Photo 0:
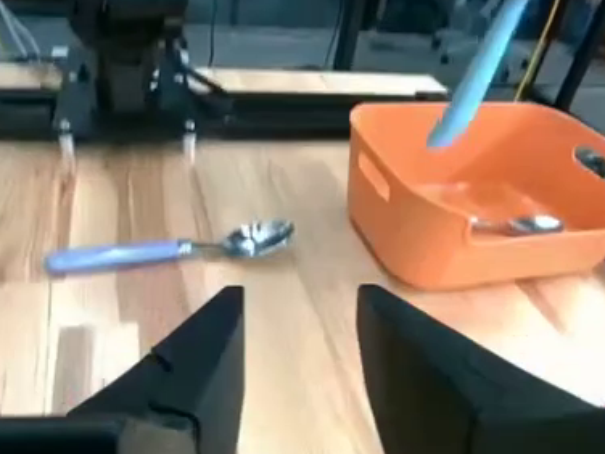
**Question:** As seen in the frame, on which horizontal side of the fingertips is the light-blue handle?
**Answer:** left

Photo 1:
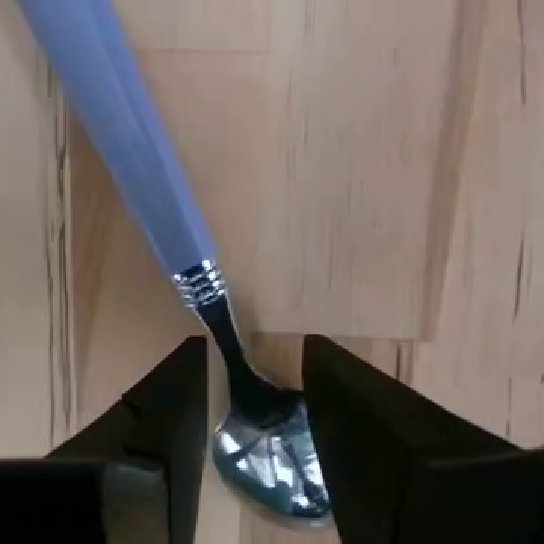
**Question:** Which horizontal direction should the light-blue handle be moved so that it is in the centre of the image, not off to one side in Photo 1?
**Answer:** right

